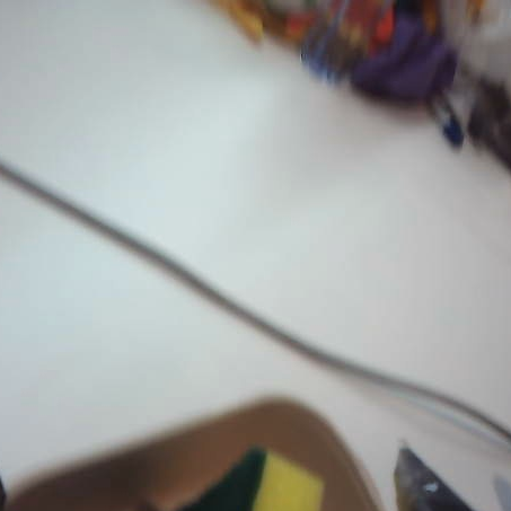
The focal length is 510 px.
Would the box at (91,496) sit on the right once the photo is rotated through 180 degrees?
Yes.
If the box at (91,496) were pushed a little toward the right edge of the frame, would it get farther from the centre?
No.
